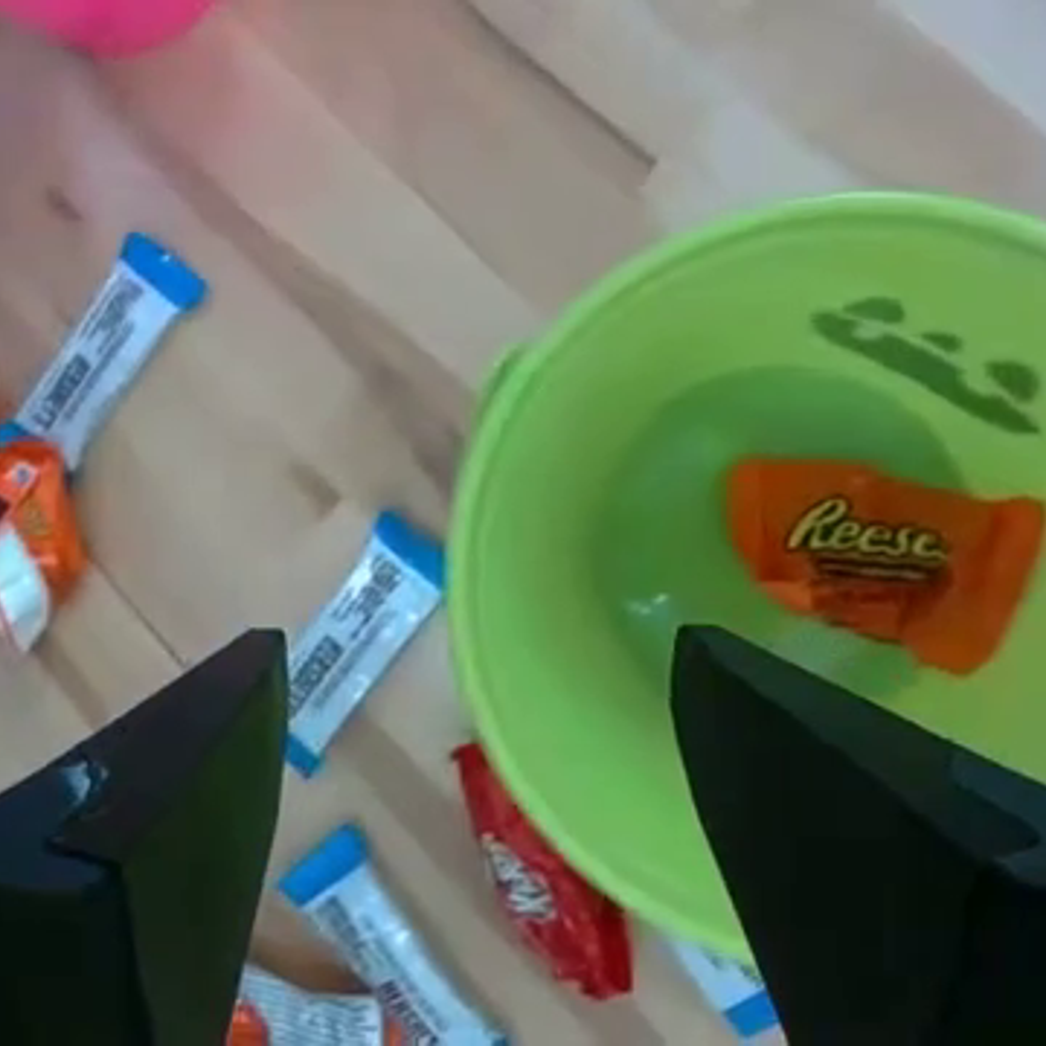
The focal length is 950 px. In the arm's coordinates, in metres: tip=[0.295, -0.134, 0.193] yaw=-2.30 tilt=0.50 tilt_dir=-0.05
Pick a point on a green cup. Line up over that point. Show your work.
Green cup: at (905, 332)
Spot straight below the gripper: (652, 592)
Gap right in the picture ~ 0.063 m
Gap up in the picture ~ 0.064 m
Picture right, in the arm's axes = (cos(yaw), sin(yaw)) = (cos(-2.30), sin(-2.30)) = (-0.666, -0.746)
Picture up, in the arm's axes = (-sin(yaw), cos(yaw)) = (0.746, -0.666)
Move = gap right * picture right + gap up * picture up = 0.063 * (-0.666, -0.746) + 0.064 * (0.746, -0.666) = (0.006, -0.090) m
New position = tip + move = (0.295, -0.134) + (0.006, -0.090) = (0.301, -0.224) m
Distance to move = sqrt(0.006**2 + (-0.090)**2) = 0.090 m
Lined up to begin with (within 0.02 m)? 0.090 >= 0.02, so no
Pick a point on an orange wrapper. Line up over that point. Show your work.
Orange wrapper: at (893, 556)
Spot straight below the gripper: (652, 592)
Gap right in the picture ~ 0.065 m
Gap up in the picture ~ 0.011 m
Picture right, in the arm's axes = (cos(yaw), sin(yaw)) = (cos(-2.30), sin(-2.30)) = (-0.666, -0.746)
Picture up, in the arm's axes = (-sin(yaw), cos(yaw)) = (0.746, -0.666)
Move = gap right * picture right + gap up * picture up = 0.065 * (-0.666, -0.746) + 0.011 * (0.746, -0.666) = (-0.035, -0.056) m
New position = tip + move = (0.295, -0.134) + (-0.035, -0.056) = (0.260, -0.190) m
Distance to move = sqrt((-0.035)**2 + (-0.056)**2) = 0.066 m
Lined up to begin with (within 0.02 m)? 0.066 >= 0.02, so no
